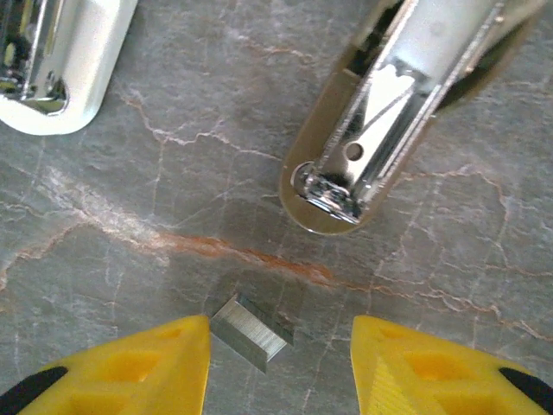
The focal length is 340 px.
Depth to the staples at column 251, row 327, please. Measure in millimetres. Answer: 103 millimetres.
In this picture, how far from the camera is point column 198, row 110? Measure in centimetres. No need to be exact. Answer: 9 centimetres.
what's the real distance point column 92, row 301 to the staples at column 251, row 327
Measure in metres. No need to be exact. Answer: 0.05 metres.
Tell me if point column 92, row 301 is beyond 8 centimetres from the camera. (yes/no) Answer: Yes.
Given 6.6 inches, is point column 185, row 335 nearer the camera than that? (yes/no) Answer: Yes.
